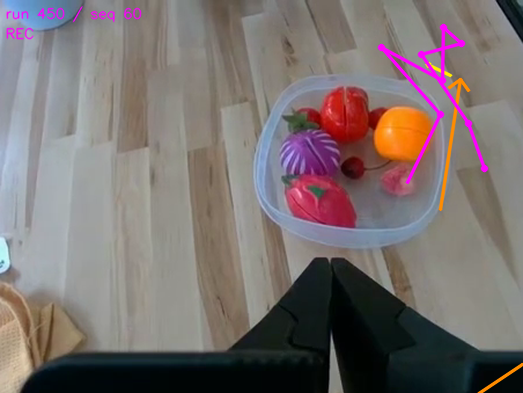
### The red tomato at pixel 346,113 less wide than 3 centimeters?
no

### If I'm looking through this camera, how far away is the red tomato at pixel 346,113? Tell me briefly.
The red tomato at pixel 346,113 sits 35.5 centimeters from the camera.

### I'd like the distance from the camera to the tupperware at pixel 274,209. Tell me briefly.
From the lens, the tupperware at pixel 274,209 is about 36.3 centimeters away.

